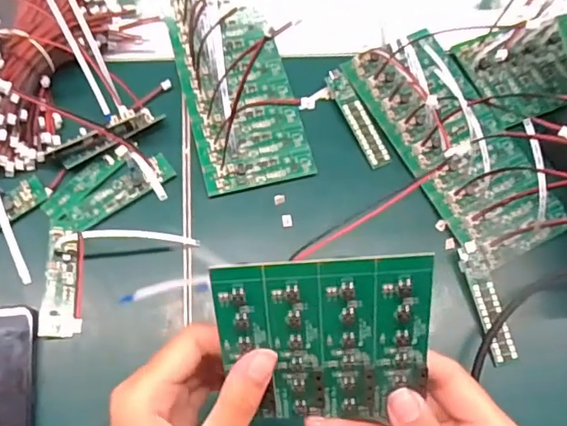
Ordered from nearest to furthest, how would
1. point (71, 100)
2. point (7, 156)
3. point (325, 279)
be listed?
point (325, 279) → point (7, 156) → point (71, 100)

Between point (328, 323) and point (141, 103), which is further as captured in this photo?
point (141, 103)

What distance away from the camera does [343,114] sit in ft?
1.388

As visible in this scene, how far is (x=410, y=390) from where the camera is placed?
23.1cm

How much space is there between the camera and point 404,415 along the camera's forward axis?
22.7 cm

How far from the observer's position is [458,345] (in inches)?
14.83

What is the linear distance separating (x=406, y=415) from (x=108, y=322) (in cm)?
21.8

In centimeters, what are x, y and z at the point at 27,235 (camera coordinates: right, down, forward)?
(-18.2, 1.6, 36.0)

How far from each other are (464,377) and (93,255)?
0.250 meters

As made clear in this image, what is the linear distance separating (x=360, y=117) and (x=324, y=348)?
241 millimetres

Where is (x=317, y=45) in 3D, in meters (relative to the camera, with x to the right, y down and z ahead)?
(0.026, -0.134, 0.443)

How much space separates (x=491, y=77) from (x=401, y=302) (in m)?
0.294

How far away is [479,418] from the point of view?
229 mm

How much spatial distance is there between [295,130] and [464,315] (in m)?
0.183

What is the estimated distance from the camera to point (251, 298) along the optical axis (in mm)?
217

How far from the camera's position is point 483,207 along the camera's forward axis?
0.392 metres

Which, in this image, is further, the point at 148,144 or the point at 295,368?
the point at 148,144

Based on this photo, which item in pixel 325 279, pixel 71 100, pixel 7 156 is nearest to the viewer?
pixel 325 279

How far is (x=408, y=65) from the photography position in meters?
0.406

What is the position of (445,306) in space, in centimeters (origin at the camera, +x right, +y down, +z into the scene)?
(11.3, 6.6, 37.8)

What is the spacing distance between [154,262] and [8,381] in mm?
123

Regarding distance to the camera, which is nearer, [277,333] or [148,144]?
[277,333]

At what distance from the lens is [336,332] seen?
0.223m
